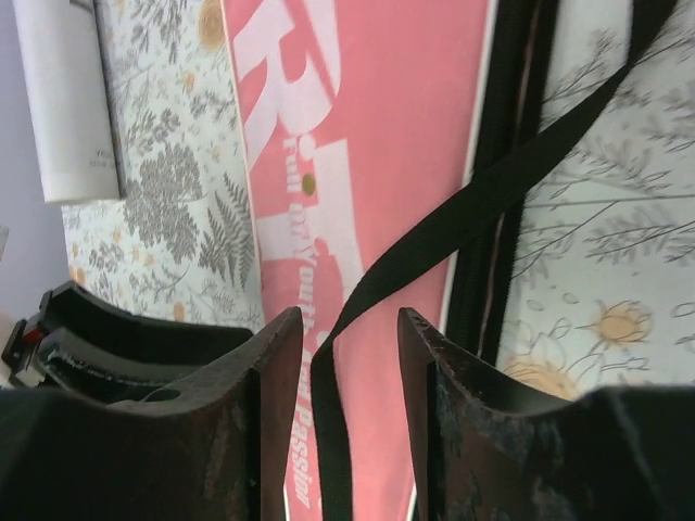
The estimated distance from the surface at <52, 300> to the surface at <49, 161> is 22.2 cm.
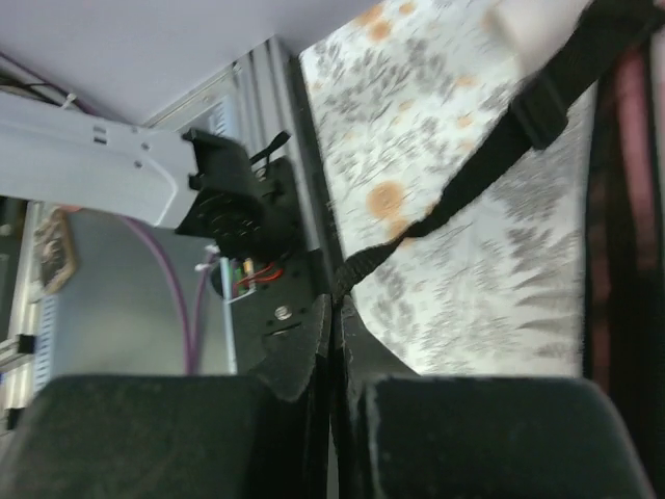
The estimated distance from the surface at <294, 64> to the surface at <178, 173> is 31.4 cm.
